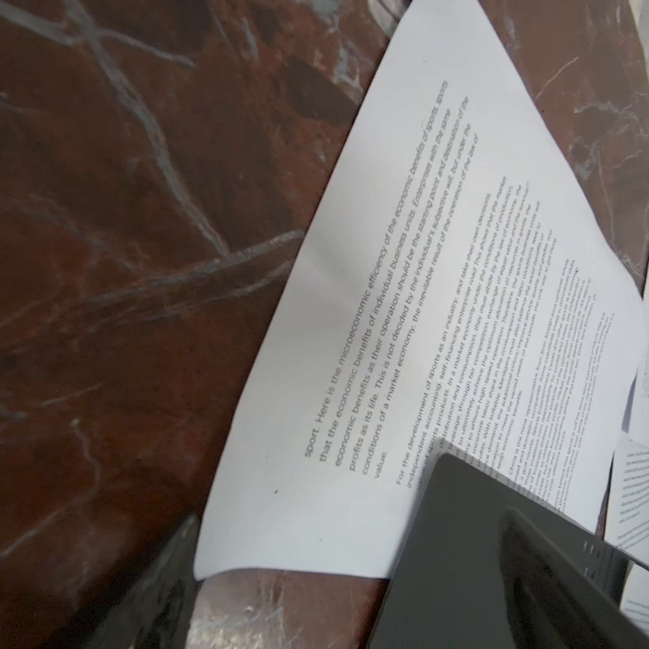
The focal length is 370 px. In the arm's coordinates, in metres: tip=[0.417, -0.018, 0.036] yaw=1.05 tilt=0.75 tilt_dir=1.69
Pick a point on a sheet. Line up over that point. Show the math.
Sheet: at (456, 332)
Where the gripper would land: (297, 494)
Gap right in the image ≈ 0.077 m
Gap up in the image ≈ 0.045 m
Image right, in the arm's axes = (cos(yaw), sin(yaw)) = (cos(1.05), sin(1.05)) = (0.498, 0.867)
Image up, in the arm's axes = (-sin(yaw), cos(yaw)) = (-0.867, 0.498)
Move = gap right * image right + gap up * image up = 0.077 * (0.498, 0.867) + 0.045 * (-0.867, 0.498) = (-0.001, 0.089) m
Goal = tip + move = (0.417, -0.018) + (-0.001, 0.089) = (0.416, 0.071) m
Distance to move = sqrt((-0.001)^2 + 0.089^2) = 0.089 m
Already lined up (within 0.02 m)? 0.089 >= 0.02, so no
